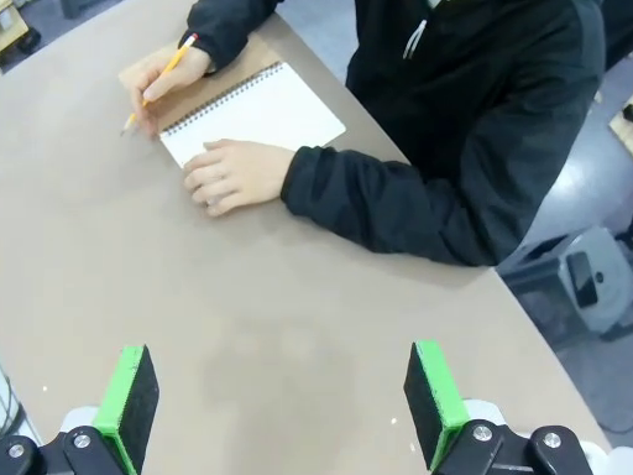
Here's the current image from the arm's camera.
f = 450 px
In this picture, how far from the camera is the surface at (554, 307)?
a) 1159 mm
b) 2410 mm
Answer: a
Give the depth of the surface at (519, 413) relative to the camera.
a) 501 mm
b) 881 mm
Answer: a
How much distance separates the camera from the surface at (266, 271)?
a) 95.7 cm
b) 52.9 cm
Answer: b
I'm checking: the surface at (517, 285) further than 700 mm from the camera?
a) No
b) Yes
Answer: b
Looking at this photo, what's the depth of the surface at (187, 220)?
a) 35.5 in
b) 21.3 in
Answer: b
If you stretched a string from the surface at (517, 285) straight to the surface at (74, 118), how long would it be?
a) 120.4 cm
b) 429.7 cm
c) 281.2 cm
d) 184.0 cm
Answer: a
